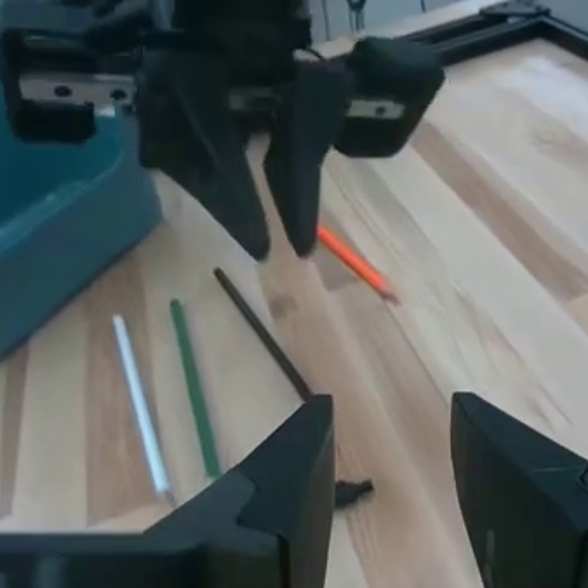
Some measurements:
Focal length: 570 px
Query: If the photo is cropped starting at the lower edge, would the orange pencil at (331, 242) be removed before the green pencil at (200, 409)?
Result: No
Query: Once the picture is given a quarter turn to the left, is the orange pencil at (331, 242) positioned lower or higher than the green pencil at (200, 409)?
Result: Higher
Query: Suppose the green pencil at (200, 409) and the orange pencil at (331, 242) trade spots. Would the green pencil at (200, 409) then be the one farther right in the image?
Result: Yes
